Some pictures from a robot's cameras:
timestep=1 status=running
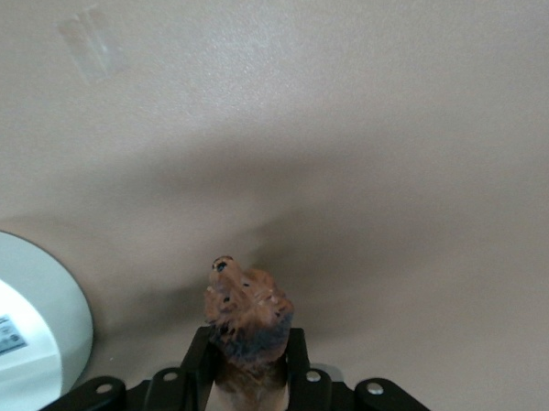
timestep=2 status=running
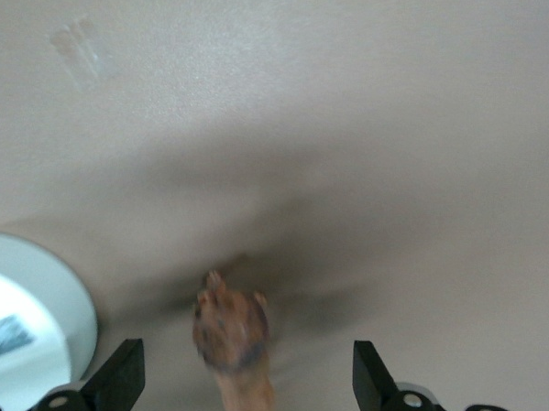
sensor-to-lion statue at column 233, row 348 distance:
15.4 centimeters
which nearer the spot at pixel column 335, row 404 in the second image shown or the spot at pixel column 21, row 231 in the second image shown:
the spot at pixel column 21, row 231 in the second image shown
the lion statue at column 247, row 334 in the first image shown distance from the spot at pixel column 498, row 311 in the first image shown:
17.1 centimeters
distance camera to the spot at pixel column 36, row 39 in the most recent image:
17.1 centimeters
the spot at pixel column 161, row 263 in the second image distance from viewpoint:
20.6 centimeters
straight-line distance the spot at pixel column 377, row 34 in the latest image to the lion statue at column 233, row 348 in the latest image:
17.2 centimeters
